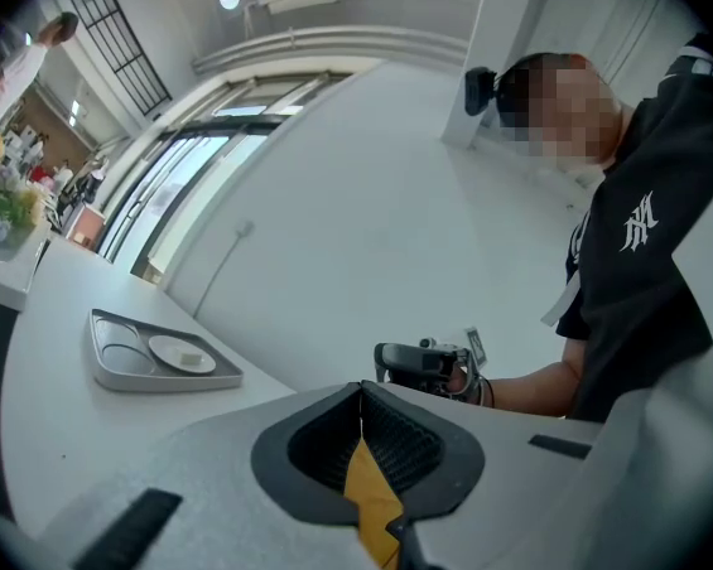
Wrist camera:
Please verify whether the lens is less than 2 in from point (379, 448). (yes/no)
No.
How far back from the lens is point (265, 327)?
74.7 cm.
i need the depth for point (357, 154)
106.8 cm.
